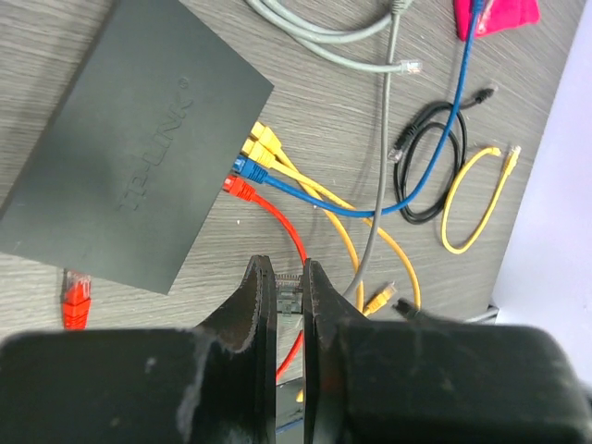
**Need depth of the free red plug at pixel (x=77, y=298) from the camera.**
215 millimetres

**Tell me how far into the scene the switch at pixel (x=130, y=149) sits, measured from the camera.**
200 millimetres

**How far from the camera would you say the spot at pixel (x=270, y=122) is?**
281 millimetres

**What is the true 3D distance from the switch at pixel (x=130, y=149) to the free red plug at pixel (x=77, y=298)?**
96 millimetres

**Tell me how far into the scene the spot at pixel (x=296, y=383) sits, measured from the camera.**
390 millimetres

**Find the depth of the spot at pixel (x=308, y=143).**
310 millimetres

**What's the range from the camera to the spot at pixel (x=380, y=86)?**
346 millimetres

